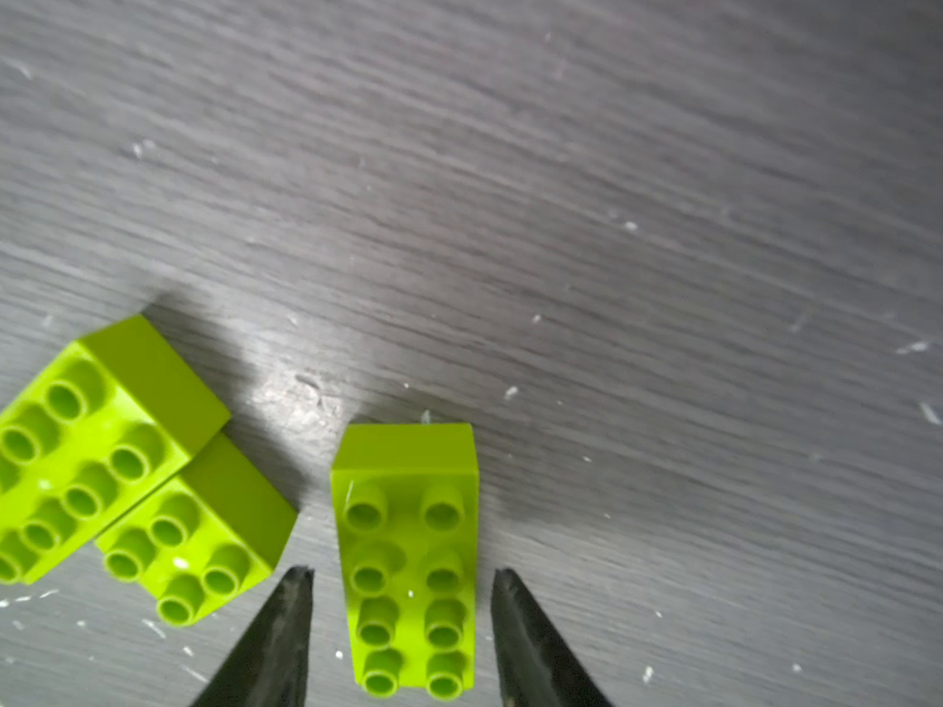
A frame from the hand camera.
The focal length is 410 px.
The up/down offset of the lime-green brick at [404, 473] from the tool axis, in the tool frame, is 31 millimeters up.
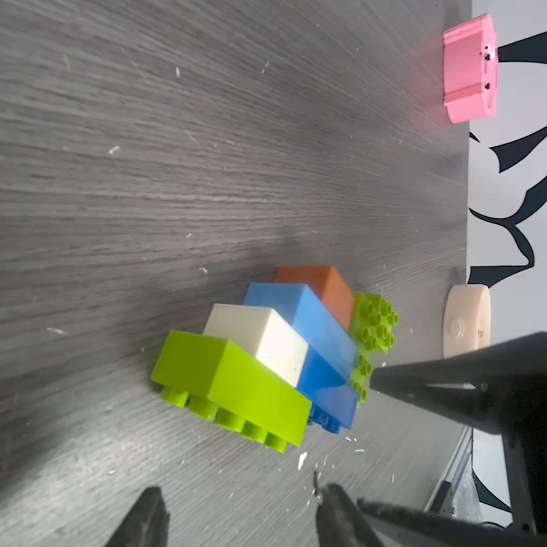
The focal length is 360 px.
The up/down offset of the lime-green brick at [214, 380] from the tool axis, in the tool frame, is 22 millimeters up.
